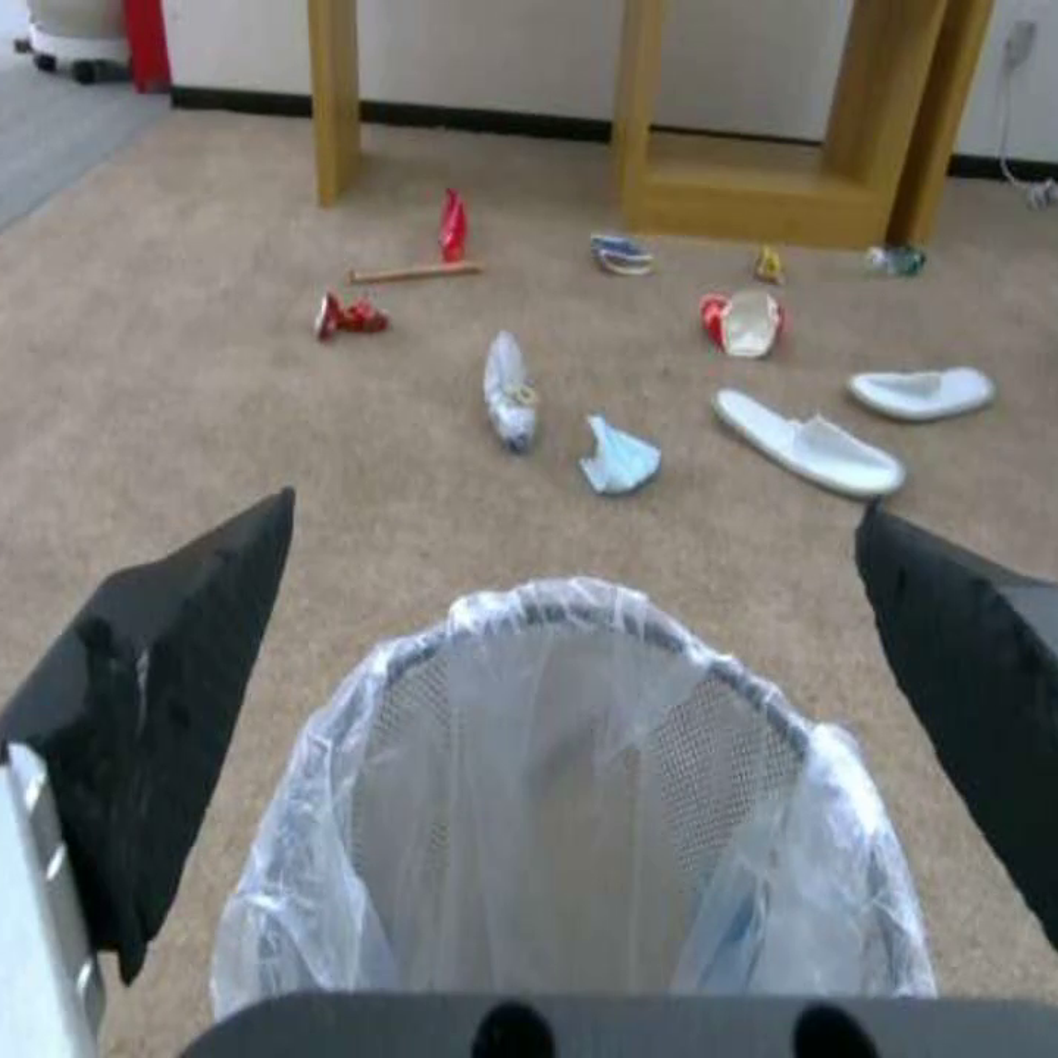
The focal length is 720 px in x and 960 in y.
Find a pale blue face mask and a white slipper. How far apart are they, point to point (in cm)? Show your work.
Pale blue face mask: pixel (625, 460), depth ≈ 90.0 cm
White slipper: pixel (811, 450), depth ≈ 95.4 cm
Difference across the image ≈ 25.6 cm
Depth difference = 95.4 − 90.0 = 5.4 cm
Straight-line distance = √(difference across the image² + depth difference²) = √(25.6² + 5.4²) = 26.2 cm
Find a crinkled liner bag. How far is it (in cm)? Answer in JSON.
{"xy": [547, 795], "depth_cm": 37.6}
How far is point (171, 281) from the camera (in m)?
1.24
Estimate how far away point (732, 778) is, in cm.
33.5
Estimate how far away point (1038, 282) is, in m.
1.50
